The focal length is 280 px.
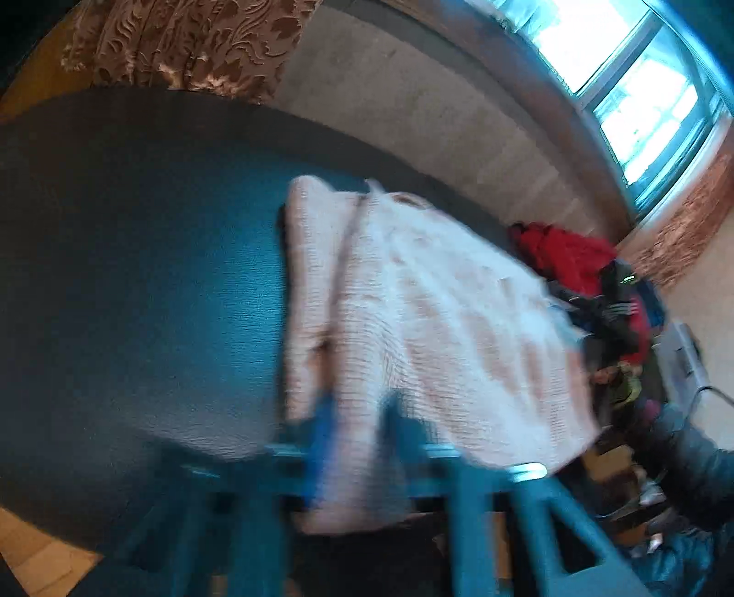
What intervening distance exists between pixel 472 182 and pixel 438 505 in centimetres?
83.1

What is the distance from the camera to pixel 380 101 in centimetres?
50.1

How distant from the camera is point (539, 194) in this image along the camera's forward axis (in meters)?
0.733

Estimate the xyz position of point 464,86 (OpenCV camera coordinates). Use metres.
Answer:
(0.236, -0.536, 0.465)

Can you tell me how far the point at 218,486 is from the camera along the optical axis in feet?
0.203

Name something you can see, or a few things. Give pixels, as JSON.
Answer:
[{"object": "dark sofa seat", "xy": [138, 276]}, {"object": "pale pink knitted sweater", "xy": [441, 331]}]

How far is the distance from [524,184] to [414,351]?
842 millimetres

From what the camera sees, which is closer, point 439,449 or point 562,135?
point 439,449

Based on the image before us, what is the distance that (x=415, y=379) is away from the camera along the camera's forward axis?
14.8cm

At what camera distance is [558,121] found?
50.9 cm

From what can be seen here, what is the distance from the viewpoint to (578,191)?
0.715 meters

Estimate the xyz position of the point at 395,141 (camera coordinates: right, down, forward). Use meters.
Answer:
(0.080, -0.426, 0.595)

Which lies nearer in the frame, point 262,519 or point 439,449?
point 262,519

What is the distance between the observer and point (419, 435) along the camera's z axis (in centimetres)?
8.9

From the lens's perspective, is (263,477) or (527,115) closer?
(263,477)

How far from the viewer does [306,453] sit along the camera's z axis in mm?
78

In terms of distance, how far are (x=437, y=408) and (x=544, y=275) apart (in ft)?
1.876

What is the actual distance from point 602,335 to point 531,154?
614mm
